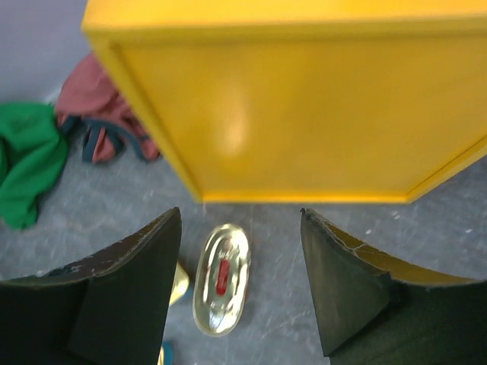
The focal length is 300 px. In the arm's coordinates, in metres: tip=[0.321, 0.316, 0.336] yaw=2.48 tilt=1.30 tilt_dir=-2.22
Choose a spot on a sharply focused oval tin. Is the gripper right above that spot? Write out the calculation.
Sharply focused oval tin: at (222, 274)
Going straight down, the gripper lands at: (253, 281)
Gap right in the picture ≈ -0.043 m
Gap up in the picture ≈ 0.006 m
Picture right, in the arm's axes = (cos(yaw), sin(yaw)) = (cos(2.48), sin(2.48)) = (-0.789, 0.614)
Picture up, in the arm's axes = (-sin(yaw), cos(yaw)) = (-0.614, -0.789)
Move = gap right × picture right + gap up × picture up = -0.043 × (-0.789, 0.614) + 0.006 × (-0.614, -0.789) = (0.030, -0.031) m
New position = tip + move = (0.321, 0.316) + (0.030, -0.031) = (0.351, 0.285) m
Length of the move = √(0.030² + (-0.031)²) = 0.043 m
Lined up (within 0.02 m)? 0.043 ≥ 0.02, so no
